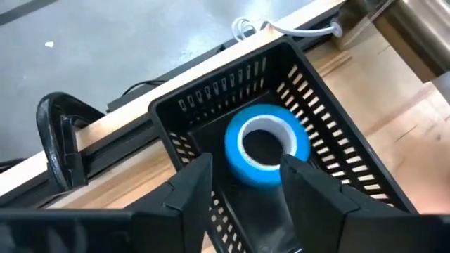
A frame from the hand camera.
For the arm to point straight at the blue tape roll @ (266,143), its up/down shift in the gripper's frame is 2.3 cm down.
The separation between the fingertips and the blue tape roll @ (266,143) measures 8.7 cm.
